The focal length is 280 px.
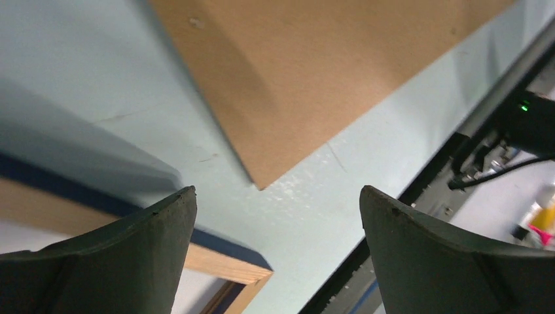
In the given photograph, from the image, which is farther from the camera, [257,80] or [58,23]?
[257,80]

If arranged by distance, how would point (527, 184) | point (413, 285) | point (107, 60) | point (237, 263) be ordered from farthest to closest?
point (527, 184) → point (237, 263) → point (107, 60) → point (413, 285)

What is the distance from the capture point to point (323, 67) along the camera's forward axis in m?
0.166

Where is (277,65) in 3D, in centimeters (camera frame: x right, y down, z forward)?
(-0.1, -4.9, 15.0)

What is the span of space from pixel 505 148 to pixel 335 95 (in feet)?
0.953

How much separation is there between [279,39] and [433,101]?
17.3cm

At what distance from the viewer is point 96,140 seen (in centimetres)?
12.0

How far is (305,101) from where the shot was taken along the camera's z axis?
17.0 centimetres

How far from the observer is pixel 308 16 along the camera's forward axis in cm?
14.6

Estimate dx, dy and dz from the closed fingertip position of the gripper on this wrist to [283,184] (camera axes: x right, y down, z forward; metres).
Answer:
(0.004, 0.000, 0.044)

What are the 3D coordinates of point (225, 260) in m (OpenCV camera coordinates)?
(-0.032, 0.061, 0.167)

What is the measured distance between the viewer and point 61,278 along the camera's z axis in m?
0.058

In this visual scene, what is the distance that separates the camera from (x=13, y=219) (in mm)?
102

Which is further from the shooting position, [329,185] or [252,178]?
[329,185]

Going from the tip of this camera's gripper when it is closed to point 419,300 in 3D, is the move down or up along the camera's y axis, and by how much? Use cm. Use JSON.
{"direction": "down", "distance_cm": 2.5}

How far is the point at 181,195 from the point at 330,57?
0.113m

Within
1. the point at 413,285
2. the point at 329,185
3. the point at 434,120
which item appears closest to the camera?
the point at 413,285

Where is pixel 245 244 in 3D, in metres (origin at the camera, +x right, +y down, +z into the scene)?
(-0.024, 0.062, 0.199)

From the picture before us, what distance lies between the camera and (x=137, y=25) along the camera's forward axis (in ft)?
0.360

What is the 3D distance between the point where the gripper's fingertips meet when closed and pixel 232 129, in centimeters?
4.2

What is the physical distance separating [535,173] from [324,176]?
55.1 centimetres

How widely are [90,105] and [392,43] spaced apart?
178 millimetres

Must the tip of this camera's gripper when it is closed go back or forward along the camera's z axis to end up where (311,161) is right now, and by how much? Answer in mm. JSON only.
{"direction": "forward", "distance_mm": 49}

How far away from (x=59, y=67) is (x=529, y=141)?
41.2 centimetres

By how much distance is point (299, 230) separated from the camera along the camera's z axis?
0.224m

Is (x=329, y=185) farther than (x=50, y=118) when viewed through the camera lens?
Yes

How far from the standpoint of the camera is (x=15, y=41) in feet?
0.310
